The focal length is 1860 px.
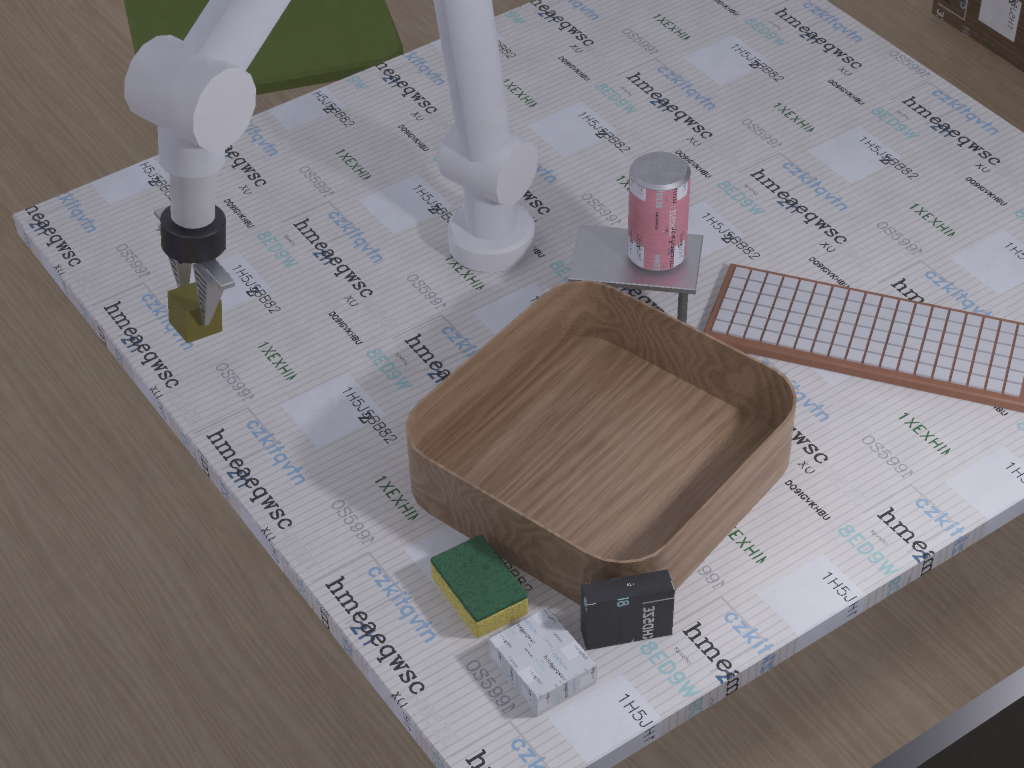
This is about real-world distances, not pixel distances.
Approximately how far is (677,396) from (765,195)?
368 mm

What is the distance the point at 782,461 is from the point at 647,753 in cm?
87.6

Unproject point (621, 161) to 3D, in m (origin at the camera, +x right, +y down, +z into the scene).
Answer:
(0.137, -0.278, 2.321)

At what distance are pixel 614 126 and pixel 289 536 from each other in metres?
0.765

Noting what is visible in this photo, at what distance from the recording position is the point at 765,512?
1906 millimetres

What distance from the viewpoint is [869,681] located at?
2747mm

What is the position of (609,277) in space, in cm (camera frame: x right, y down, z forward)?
(10.8, -11.8, 205.9)

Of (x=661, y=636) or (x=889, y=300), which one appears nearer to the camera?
(x=661, y=636)

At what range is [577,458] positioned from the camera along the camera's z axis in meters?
1.962

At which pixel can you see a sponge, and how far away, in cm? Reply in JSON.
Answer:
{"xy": [479, 586], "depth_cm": 180.7}

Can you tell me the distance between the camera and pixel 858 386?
203.1cm

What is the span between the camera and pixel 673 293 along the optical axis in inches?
84.46

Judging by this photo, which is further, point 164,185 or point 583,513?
point 164,185

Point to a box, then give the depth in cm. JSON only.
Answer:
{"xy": [626, 609], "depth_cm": 175.5}

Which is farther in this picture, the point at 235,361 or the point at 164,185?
the point at 164,185

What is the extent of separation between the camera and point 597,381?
204.2 centimetres

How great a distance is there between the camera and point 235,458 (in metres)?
1.978

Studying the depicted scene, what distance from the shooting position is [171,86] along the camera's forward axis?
62.88 inches

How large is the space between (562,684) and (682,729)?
1.016 metres
